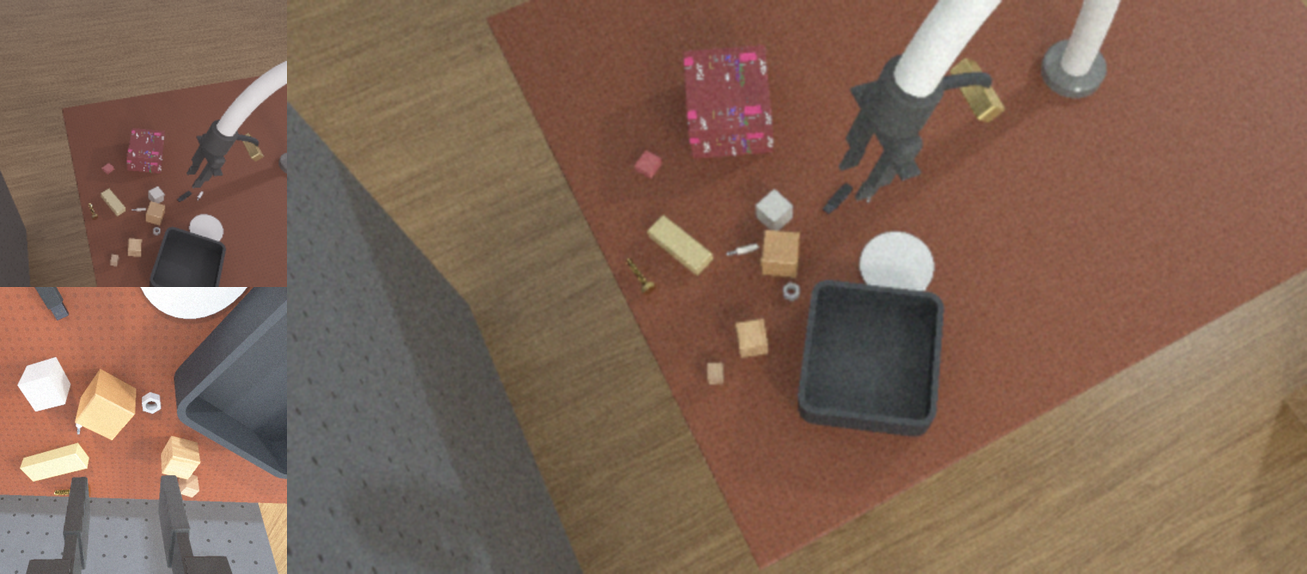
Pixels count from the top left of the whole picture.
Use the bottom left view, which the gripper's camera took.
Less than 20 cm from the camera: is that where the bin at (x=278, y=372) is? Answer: no
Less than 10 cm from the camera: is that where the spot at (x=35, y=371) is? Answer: no
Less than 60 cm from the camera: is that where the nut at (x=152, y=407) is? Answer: yes
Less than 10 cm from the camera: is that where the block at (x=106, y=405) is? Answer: no
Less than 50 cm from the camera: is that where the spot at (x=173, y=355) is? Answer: yes
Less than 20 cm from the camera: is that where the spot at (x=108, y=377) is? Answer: no
